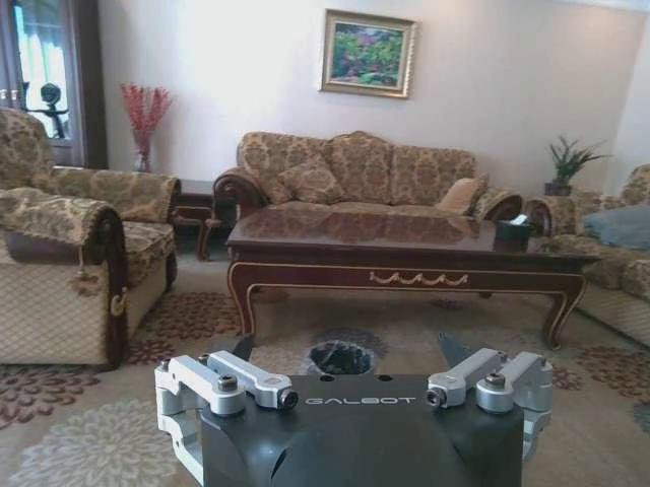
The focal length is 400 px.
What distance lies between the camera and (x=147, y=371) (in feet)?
4.856

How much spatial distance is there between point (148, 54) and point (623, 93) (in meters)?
4.360

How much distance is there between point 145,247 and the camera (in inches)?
66.89

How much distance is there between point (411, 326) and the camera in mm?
2155

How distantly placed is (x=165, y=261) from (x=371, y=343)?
47.56 inches

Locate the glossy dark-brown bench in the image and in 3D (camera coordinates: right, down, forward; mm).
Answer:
(406, 249), at (346, 1, 1709)

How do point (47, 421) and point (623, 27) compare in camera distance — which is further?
point (623, 27)

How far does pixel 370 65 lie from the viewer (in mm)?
3485

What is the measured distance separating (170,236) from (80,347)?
710 mm

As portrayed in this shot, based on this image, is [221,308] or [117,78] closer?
[221,308]

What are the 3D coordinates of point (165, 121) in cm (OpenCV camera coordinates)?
(-137.0, -109.2, 340.2)

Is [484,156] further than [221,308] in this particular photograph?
Yes

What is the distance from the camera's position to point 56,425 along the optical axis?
123.9 cm

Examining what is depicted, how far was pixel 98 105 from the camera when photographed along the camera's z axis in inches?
125.50

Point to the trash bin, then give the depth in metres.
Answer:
(342,355), 1.367 metres

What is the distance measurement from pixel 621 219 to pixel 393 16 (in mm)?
2407

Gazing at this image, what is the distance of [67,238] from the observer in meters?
1.220

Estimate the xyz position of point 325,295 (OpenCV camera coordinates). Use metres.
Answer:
(-0.001, 0.290, 2.486)

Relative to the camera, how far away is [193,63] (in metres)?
3.317
